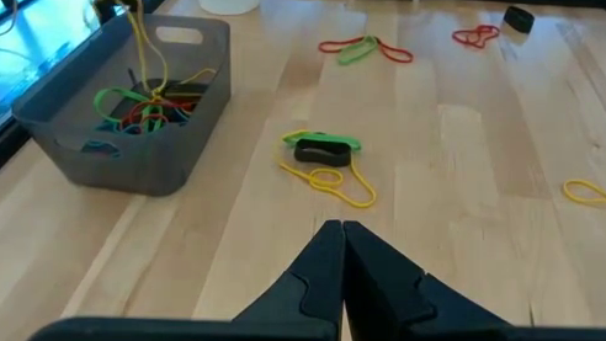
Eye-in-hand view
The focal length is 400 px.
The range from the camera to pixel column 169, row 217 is 346 mm.
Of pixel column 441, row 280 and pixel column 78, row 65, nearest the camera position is pixel column 441, row 280.
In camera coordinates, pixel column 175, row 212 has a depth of 349 mm.
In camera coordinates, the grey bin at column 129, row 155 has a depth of 318 mm.
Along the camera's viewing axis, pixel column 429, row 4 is 657 mm out.
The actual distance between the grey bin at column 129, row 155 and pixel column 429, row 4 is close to 551 mm.
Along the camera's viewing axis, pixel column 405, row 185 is 377 mm out.
